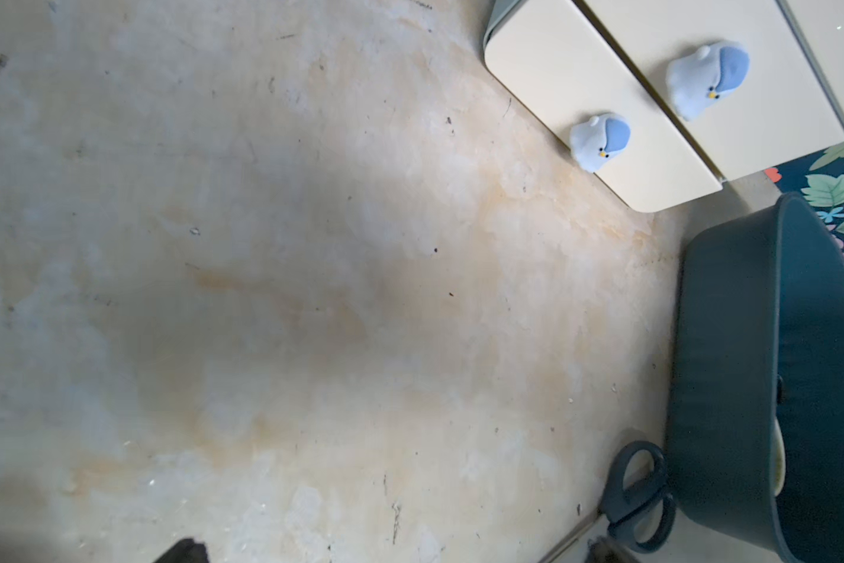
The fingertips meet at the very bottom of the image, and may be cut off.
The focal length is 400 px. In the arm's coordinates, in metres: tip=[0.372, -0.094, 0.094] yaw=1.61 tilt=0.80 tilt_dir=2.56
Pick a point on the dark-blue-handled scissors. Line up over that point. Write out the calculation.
Dark-blue-handled scissors: pixel (628, 504)
Where the gripper would land: (306, 493)
Gap right in the picture ≈ 0.205 m
Gap up in the picture ≈ -0.027 m
Picture right, in the arm's axes = (cos(yaw), sin(yaw)) = (cos(1.61), sin(1.61)) = (-0.039, 0.999)
Picture up, in the arm's axes = (-sin(yaw), cos(yaw)) = (-0.999, -0.039)
Move = gap right * picture right + gap up * picture up = 0.205 * (-0.039, 0.999) + (-0.027) * (-0.999, -0.039) = (0.019, 0.206) m
Target = tip + move = (0.372, -0.094) + (0.019, 0.206) = (0.391, 0.112) m
Distance to move = sqrt(0.019^2 + 0.206^2) = 0.207 m
Lined up to begin with (within 0.02 m)? 0.207 >= 0.02, so no
